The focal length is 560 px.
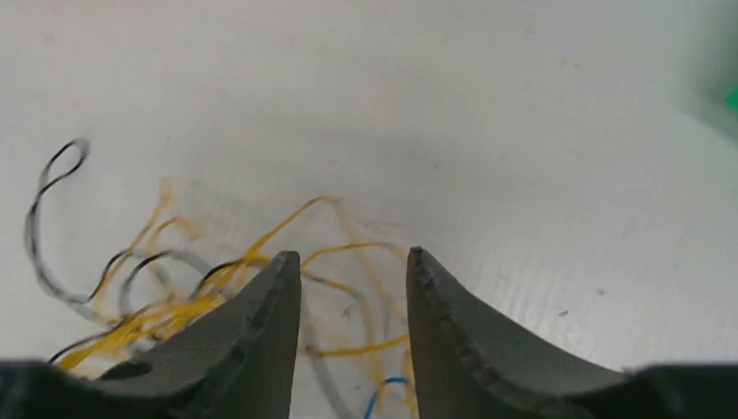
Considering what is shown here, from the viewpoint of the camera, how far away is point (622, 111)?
23.1 centimetres

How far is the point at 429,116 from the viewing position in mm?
236

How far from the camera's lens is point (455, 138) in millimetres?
234

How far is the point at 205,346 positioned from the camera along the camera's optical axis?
0.083 meters

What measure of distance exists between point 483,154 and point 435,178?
0.022 metres

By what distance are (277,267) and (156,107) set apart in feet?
0.491

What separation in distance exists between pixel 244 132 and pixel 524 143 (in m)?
0.120

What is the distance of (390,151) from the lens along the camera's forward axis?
0.235 m

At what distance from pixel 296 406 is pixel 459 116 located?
0.137 metres

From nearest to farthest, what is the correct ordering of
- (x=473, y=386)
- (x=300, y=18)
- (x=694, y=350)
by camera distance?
(x=473, y=386), (x=694, y=350), (x=300, y=18)

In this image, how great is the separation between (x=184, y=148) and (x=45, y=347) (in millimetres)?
104

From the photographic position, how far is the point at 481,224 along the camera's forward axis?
0.230 metres

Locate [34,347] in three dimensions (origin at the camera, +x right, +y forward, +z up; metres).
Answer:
(-0.145, 0.238, -0.060)

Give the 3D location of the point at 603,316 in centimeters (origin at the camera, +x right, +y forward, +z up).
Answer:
(9.3, 22.3, -4.2)

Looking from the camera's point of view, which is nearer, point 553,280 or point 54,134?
point 553,280

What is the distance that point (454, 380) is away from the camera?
84mm

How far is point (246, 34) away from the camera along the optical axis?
0.245 metres

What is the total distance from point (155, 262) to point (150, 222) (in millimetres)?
17

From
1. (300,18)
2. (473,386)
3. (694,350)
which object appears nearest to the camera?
(473,386)

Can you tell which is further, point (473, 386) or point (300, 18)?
point (300, 18)

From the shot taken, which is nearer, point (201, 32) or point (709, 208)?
point (709, 208)

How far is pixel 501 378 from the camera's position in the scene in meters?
0.067

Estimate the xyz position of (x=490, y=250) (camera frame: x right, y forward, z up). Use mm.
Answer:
(49, 229, -17)
